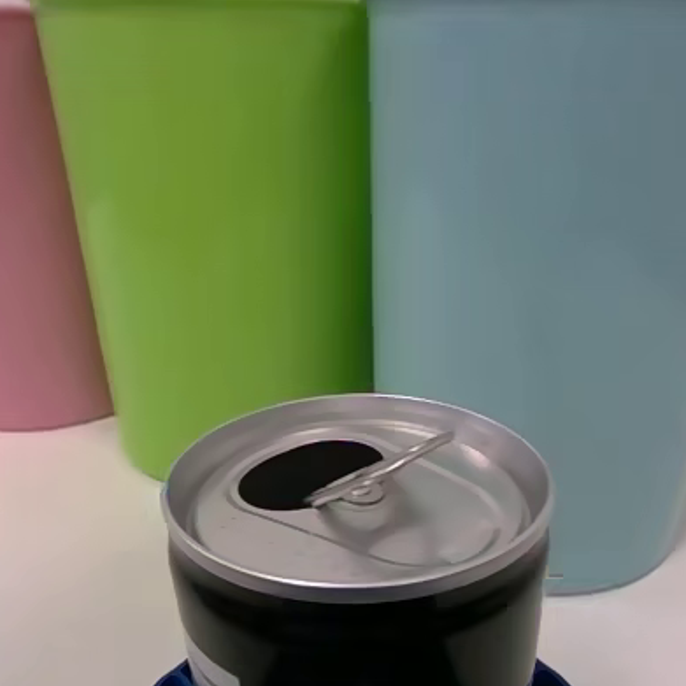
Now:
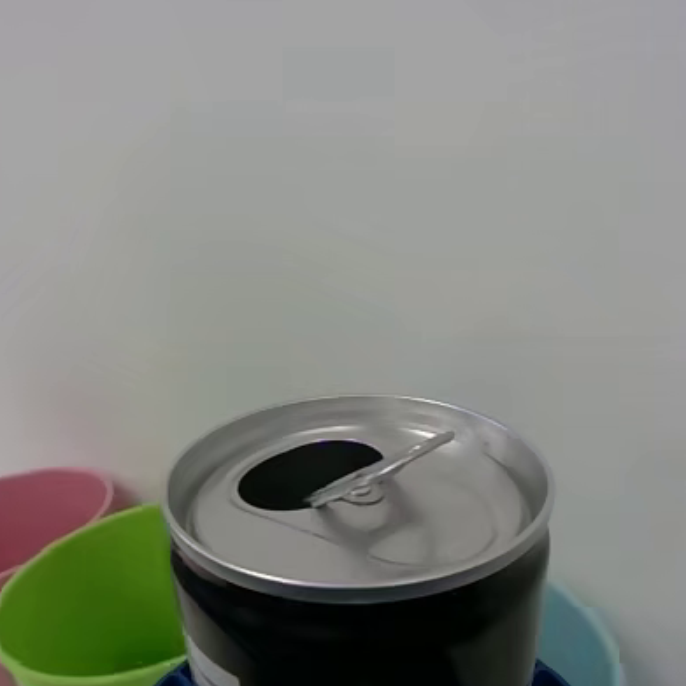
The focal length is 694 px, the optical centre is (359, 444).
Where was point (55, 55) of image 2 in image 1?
out of view
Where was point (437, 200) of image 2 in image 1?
out of view
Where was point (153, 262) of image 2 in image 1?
out of view
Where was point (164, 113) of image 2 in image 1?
out of view
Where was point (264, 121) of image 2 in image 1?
out of view
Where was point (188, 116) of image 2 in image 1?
out of view
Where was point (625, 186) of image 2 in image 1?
out of view
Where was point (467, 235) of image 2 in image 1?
out of view
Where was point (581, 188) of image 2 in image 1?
out of view
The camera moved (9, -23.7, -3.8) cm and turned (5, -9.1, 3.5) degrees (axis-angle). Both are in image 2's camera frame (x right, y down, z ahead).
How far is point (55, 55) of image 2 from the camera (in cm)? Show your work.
Match in image 1: out of view, so can't triangulate
Depth ≈ 37.2 cm
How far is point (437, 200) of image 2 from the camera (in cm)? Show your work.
Match in image 1: out of view, so can't triangulate
Depth ≈ 29.4 cm
